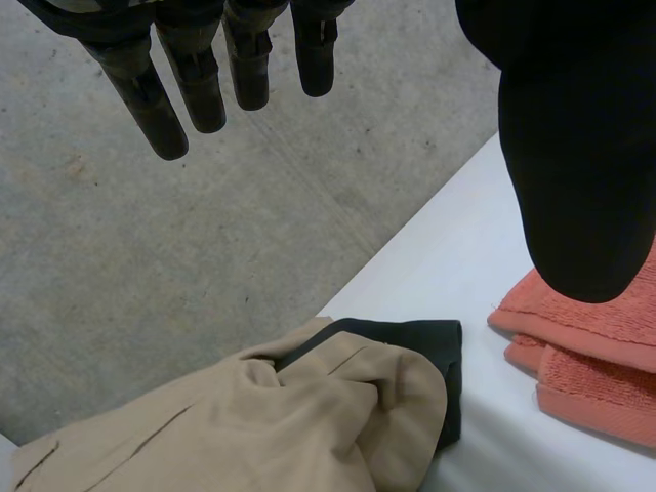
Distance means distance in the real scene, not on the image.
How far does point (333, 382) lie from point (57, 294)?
49.3cm

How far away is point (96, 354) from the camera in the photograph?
0.58 meters

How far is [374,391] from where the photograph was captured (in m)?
0.27

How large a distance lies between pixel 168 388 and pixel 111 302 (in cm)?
27.9

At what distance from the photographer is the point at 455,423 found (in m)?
0.27

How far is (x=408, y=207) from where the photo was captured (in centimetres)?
72.1

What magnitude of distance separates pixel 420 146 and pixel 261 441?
614 millimetres

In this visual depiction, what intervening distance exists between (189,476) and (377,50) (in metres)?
0.69

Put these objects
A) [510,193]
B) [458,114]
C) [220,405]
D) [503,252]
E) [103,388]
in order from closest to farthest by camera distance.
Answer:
[220,405] → [503,252] → [510,193] → [103,388] → [458,114]

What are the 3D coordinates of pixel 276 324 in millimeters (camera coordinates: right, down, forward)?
(-86, 123, 658)

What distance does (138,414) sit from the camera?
1.138ft

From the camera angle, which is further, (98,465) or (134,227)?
(134,227)

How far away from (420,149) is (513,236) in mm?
351

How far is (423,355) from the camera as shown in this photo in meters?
0.32

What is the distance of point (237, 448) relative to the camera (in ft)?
0.76

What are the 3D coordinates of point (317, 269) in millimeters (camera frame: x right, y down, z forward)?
(-20, 33, 676)

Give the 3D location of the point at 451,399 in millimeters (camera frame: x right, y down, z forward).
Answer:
(89, 109, 292)

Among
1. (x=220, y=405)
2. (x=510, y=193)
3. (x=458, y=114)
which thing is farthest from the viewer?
(x=458, y=114)

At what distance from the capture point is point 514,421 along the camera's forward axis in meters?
0.25

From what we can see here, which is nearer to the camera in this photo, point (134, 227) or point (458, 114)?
point (134, 227)

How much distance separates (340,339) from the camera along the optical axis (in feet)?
1.03

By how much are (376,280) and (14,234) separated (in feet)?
1.68

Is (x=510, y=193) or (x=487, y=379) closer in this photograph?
(x=487, y=379)
